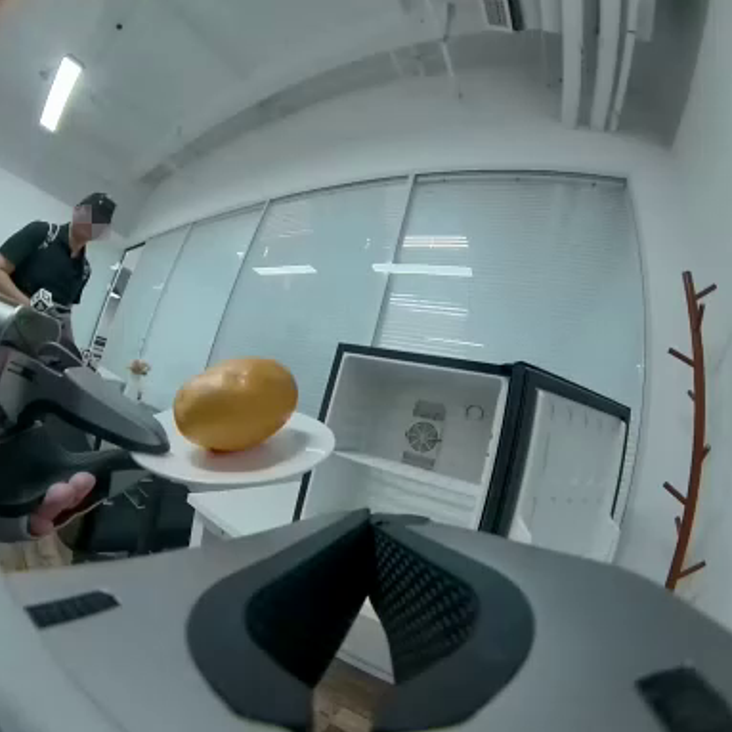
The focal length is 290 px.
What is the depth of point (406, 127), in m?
1.464
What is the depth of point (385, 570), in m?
0.089
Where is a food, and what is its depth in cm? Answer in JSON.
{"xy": [241, 400], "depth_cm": 17.0}
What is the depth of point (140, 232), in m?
3.053
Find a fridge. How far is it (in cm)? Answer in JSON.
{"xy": [509, 452], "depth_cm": 45.4}
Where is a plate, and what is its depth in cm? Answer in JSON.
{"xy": [301, 444], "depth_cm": 20.2}
